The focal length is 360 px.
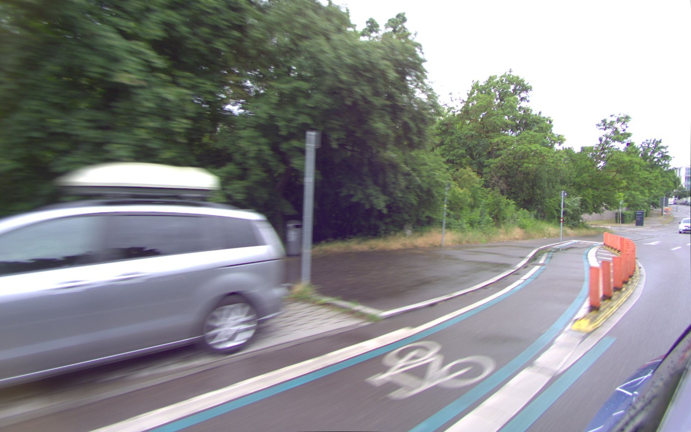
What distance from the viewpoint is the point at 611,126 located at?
1294 inches

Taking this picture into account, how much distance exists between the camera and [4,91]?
20.7 ft

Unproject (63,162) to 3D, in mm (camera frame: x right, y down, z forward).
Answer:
(-5201, -899, 6703)

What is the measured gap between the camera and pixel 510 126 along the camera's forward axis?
30093mm

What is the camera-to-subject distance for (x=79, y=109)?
7.08 m

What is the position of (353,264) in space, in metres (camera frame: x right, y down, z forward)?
(0.33, 1.33, 9.42)

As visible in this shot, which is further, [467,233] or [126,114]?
[467,233]

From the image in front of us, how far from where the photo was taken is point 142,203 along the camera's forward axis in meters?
3.70

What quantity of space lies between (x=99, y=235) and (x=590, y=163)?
3585cm

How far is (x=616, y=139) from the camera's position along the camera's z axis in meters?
31.9

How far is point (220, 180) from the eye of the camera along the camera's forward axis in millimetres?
9382

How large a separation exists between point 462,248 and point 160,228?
12.7 metres

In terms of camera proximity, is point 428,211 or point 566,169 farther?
point 566,169

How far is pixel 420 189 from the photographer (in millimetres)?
14573

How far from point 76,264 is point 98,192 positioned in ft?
2.79

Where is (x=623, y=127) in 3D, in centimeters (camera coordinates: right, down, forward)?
(2560, -735, 3238)

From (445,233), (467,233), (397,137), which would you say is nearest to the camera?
(397,137)

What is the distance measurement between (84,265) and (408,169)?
1067 centimetres

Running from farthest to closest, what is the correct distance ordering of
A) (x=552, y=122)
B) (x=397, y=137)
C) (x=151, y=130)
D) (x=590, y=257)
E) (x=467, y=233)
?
(x=552, y=122), (x=467, y=233), (x=590, y=257), (x=397, y=137), (x=151, y=130)

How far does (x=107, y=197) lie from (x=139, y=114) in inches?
154

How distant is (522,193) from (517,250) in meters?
17.0

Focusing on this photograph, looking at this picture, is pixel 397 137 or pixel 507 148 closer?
pixel 397 137

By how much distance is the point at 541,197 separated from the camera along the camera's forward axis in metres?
29.5
